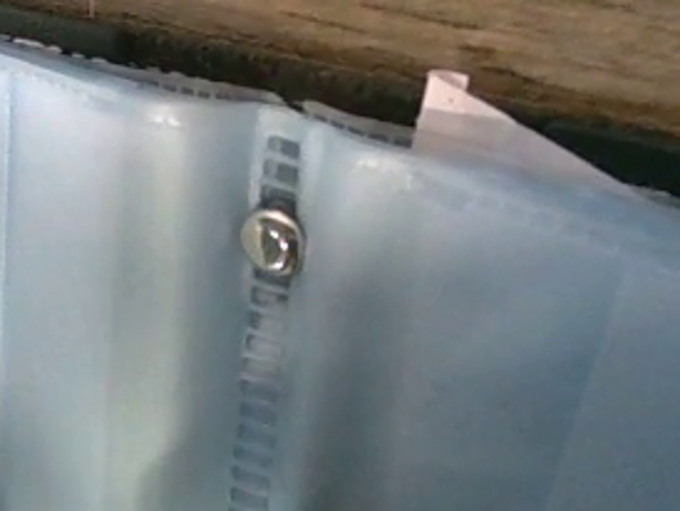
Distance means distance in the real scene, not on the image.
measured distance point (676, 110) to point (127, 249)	48 millimeters
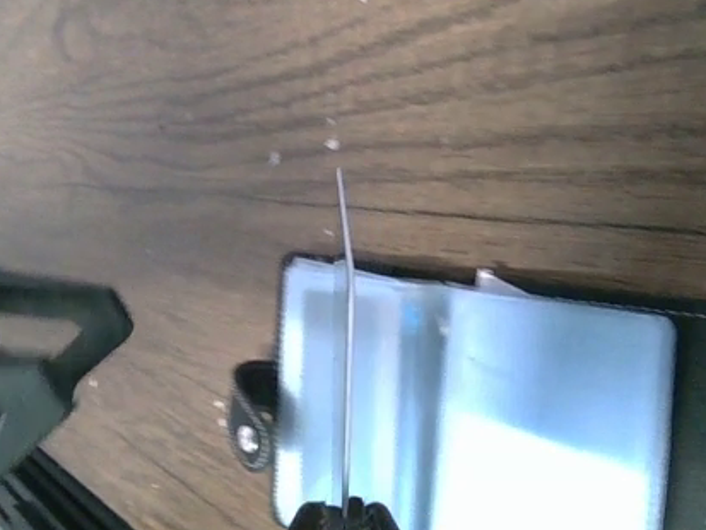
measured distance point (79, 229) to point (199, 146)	145 millimeters
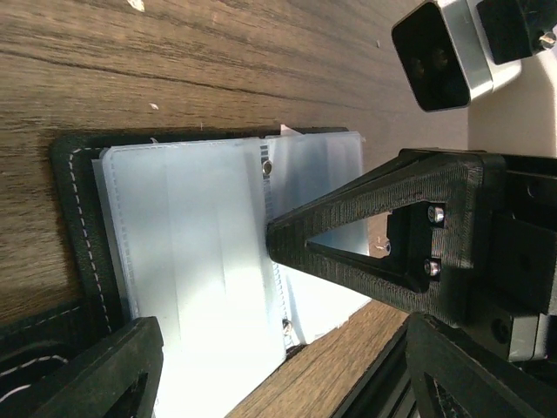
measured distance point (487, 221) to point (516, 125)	46 millimeters
